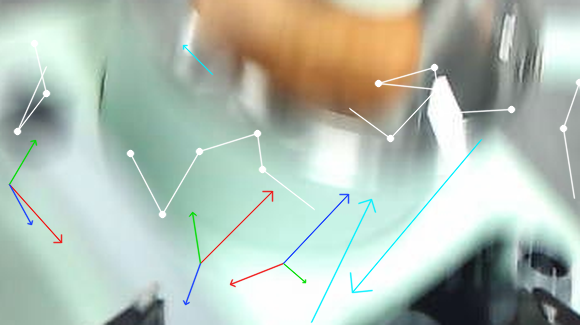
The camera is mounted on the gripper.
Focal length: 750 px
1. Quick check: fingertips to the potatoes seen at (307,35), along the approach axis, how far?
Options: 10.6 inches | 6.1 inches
6.1 inches
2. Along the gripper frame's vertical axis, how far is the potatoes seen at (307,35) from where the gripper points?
0.5 inches up
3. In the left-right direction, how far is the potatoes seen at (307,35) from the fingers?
0.5 inches left
